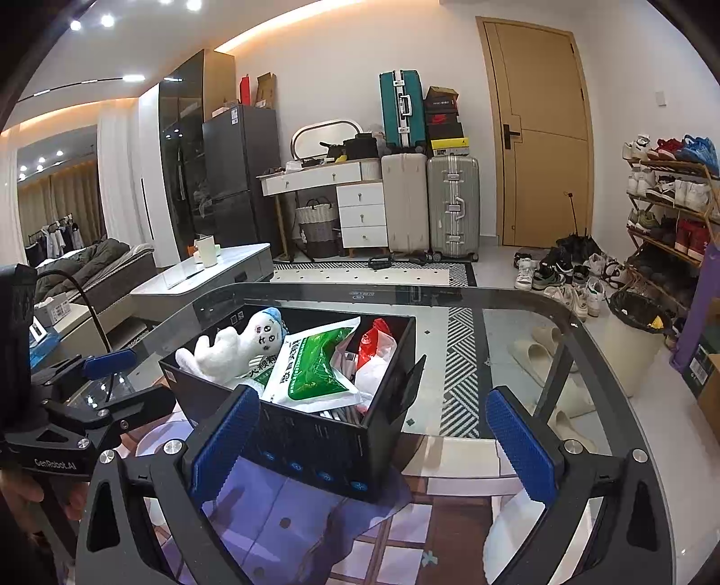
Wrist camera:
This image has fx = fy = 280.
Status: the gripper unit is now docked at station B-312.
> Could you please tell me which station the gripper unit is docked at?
Station B-312
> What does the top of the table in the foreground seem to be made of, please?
Clear glass
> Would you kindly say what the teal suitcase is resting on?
The teal suitcase is on top of another upright suitcase.
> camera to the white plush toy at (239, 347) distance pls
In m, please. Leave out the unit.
0.2
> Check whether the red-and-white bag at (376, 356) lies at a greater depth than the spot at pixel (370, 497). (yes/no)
Yes
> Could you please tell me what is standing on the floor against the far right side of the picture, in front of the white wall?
It is a rack filled with pairs of shoes.
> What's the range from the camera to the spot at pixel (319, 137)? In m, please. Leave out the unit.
2.0
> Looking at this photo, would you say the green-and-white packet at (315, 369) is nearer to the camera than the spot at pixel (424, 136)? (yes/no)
Yes
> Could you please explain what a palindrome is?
A palindrome is a word or phrase that reads the same forwards and backwards, such as "level".
